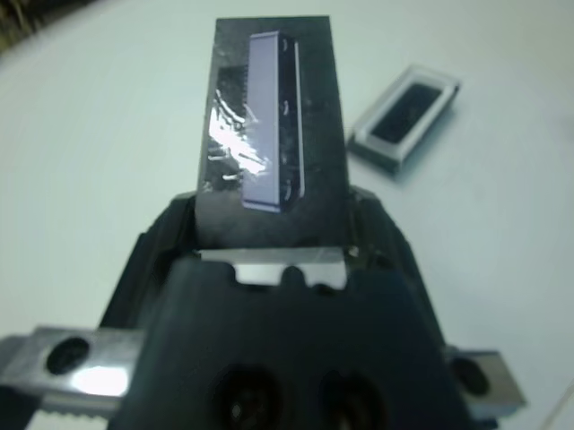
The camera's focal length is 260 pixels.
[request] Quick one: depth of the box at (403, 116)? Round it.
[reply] 22 cm
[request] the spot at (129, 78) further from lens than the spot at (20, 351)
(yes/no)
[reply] yes
